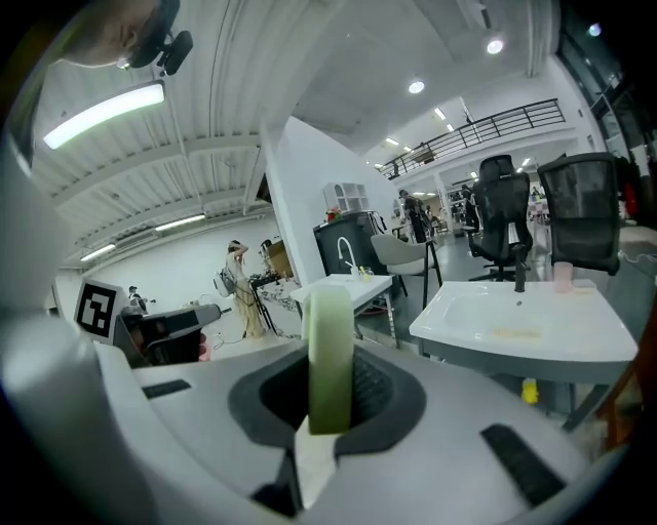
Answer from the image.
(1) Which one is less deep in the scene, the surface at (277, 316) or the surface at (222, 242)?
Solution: The surface at (277, 316) is nearer.
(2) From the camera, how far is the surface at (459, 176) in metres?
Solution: 4.22 metres from the camera.
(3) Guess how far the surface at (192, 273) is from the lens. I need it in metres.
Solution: Its depth is about 3.35 metres.
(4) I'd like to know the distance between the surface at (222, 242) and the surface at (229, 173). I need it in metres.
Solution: Just about 2.19 metres.
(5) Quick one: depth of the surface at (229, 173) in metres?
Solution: It's roughly 2.34 metres from the lens.
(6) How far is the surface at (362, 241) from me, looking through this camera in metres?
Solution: Approximately 1.45 metres.
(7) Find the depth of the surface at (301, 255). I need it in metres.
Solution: 1.60 metres or so.
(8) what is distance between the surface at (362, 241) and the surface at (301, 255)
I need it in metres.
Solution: Approximately 0.65 metres.
